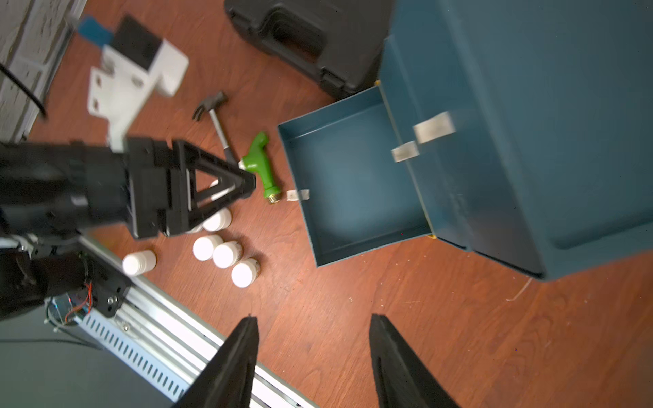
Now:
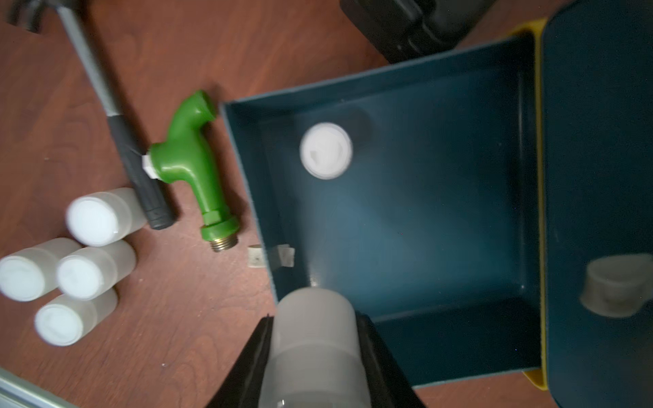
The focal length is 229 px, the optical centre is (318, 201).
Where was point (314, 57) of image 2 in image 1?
[310, 109]
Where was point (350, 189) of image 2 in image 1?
[335, 167]
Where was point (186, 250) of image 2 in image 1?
[255, 210]
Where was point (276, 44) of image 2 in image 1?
[293, 107]
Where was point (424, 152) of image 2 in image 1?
[370, 142]
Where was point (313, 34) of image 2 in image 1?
[309, 100]
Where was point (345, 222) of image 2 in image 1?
[335, 185]
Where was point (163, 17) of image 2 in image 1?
[246, 106]
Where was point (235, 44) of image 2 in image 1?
[276, 110]
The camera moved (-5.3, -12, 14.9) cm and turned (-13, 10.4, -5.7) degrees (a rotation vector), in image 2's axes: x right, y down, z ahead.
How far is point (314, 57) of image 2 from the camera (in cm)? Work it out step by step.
Match in image 1: (310, 109)
Lens distortion: small, but non-square pixels can throw off triangulation
Depth by eye ≈ 16.6 cm
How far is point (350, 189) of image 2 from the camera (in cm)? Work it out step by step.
Match in image 1: (335, 167)
Lens distortion: small
Corrected for the turn = (335, 167) rotated by (13, -10.4, 5.7) degrees = (299, 111)
Parallax in y = 111 - 189 = -78 px
Pixels from centre = 111 - 201 = -90 px
Depth = (focal length * move down - pixels from centre * move ahead) / parallax = (229 * (-12) - (-90) * 14.9) / (-78) = (-2748 - (-1341)) / (-78) = -1407 / (-78) = 18.0 cm
